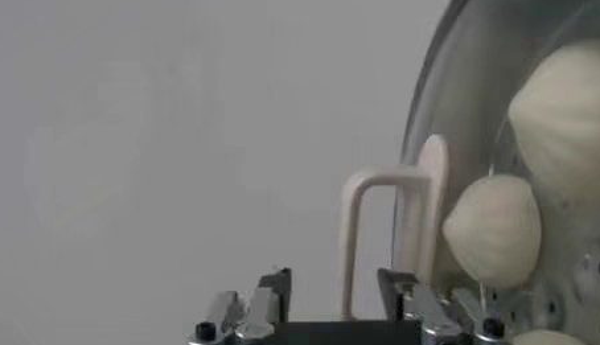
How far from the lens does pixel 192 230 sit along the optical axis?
517 millimetres

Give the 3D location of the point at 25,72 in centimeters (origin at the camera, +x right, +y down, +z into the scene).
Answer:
(-31.7, -11.6, 51.0)

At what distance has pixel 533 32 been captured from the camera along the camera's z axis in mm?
257

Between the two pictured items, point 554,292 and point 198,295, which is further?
point 198,295

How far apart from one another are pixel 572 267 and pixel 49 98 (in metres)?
0.540

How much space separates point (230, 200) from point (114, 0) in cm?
26.3

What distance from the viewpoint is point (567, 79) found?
19.0 centimetres

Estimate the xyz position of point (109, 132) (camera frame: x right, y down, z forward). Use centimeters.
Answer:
(-22.1, -4.6, 50.9)

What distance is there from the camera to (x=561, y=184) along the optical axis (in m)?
0.200

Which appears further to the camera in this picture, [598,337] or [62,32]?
[62,32]

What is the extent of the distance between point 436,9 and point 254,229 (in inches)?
13.28

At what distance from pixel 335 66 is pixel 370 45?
0.049m

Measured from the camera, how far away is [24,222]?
1.706 feet

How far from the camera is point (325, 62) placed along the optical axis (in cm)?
50.7

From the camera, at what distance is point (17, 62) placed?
0.510 meters

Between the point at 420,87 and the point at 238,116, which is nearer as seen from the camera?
the point at 420,87

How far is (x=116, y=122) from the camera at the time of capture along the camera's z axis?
1.668ft
